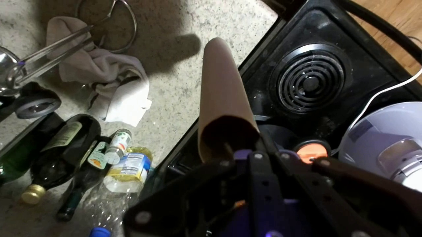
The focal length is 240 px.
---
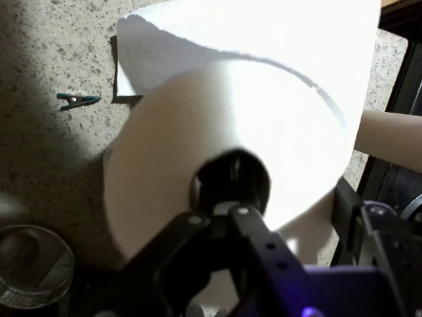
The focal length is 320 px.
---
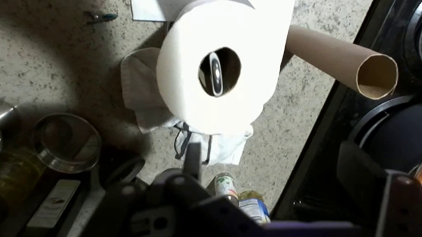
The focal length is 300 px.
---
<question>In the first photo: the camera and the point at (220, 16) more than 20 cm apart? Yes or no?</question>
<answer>Yes</answer>
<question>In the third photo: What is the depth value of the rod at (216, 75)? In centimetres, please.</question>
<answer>Around 27.0 cm.</answer>
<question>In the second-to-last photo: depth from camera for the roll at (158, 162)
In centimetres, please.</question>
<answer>Somewhere near 14.9 cm.</answer>
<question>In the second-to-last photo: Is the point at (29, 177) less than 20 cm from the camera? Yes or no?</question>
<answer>No</answer>
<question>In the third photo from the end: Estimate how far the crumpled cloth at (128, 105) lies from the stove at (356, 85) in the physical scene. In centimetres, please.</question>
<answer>55.2 cm or so.</answer>
